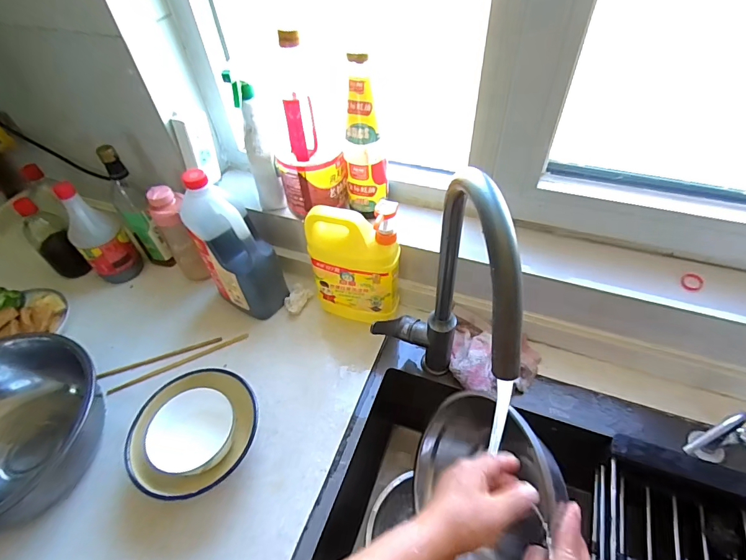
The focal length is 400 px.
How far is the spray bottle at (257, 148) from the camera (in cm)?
65.4
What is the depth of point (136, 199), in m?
0.73
